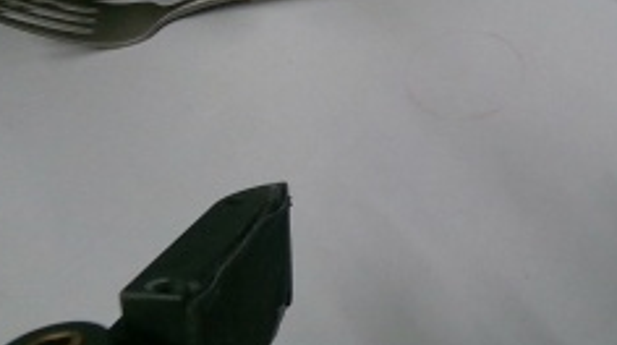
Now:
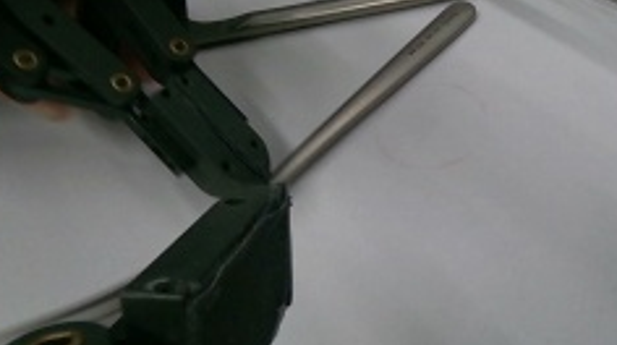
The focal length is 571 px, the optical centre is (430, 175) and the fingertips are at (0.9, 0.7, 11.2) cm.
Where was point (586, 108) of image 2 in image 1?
out of view
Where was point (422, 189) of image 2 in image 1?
[450, 138]
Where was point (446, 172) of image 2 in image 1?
[478, 122]
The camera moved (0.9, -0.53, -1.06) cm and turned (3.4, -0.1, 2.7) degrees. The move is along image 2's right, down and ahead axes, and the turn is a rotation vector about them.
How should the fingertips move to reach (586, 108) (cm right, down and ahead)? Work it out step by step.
Same point in image 1: out of view, so can't triangulate
Depth by eye ≈ 19.3 cm
Right of the camera = (x − centre x) × depth / focal length = (586 − 430) × 19.3 / 571 = 5.3 cm
Down from the camera = (y − centre y) × depth / focal length = (108 − 175) × 19.3 / 571 = -2.3 cm
From the fingertips = (right, down, depth) − fingertips = (5.3, -2.3, 19.3) − (0.9, 0.7, 11.2) = (4.4, -3.0, 8.1) cm
Between the fingers? no
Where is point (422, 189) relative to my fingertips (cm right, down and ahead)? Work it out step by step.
Same point in image 1: (450, 138)
Lens distortion: small
With the camera's turn undone = (450, 138) rotated by (-3.4, 0.1, -2.7) degrees = (450, 171)
Shift in x = 450 − 422 = 28 px
Pixels from centre = 450 − 430 = 20 px
Depth = (focal length × move right − pixels from centre × move ahead) / shift = (571 × 0.9 − 20 × (-1.06)) / 28 = (513.9 − (-21.2)) / 28 = 535.1 / 28 = 19.1 cm
Right of the camera = (x − centre x) × depth / focal length = (422 − 430) × 19.1 / 571 = -0.3 cm
Down from the camera = (y − centre y) × depth / focal length = (189 − 175) × 19.1 / 571 = 0.5 cm
From the fingertips = (right, down, depth) − fingertips = (-0.3, 0.5, 19.1) − (0.9, 0.7, 11.2) = (-1.2, -0.2, 7.9) cm
Between the fingers? no
